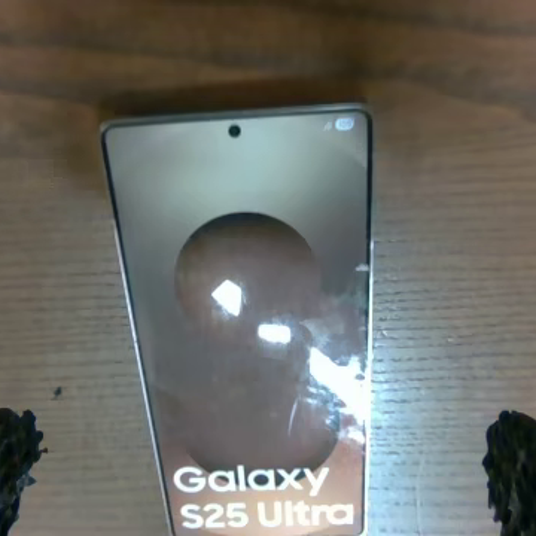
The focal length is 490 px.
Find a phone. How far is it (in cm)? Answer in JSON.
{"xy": [238, 185], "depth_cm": 14.2}
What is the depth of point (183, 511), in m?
0.187
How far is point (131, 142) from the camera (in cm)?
13.7
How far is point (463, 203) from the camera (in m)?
0.154
